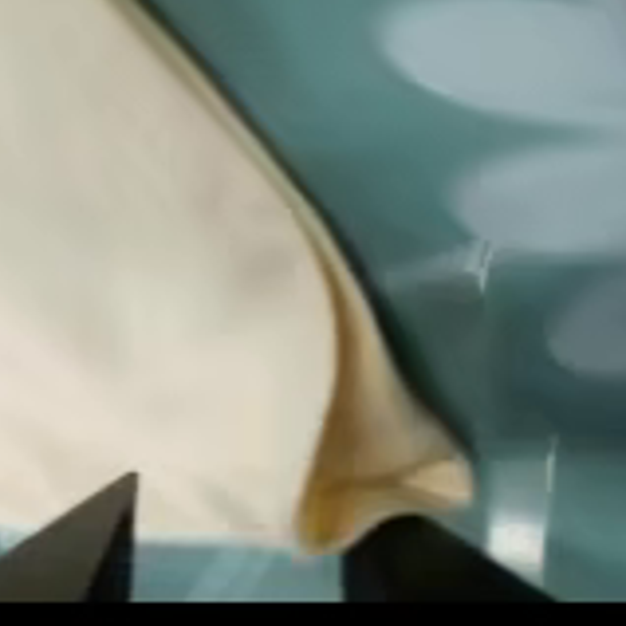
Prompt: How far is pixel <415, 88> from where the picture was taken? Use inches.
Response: 4.8in

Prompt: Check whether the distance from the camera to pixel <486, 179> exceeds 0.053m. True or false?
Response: True

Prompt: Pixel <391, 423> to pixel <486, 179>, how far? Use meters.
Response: 0.054m

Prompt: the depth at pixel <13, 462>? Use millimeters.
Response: 248mm

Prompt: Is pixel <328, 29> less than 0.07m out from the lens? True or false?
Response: False

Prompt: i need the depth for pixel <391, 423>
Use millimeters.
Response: 164mm

